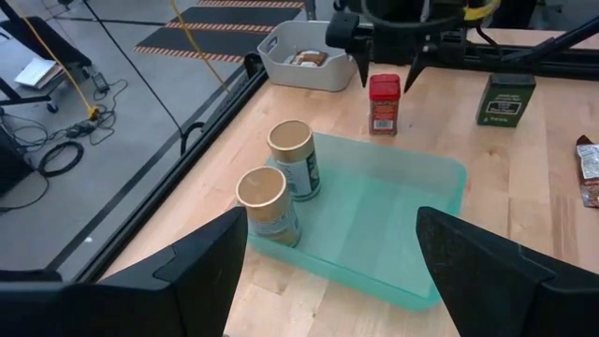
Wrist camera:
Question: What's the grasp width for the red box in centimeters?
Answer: 4.3

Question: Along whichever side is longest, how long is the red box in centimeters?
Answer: 9.9

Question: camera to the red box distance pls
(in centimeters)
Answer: 47.1

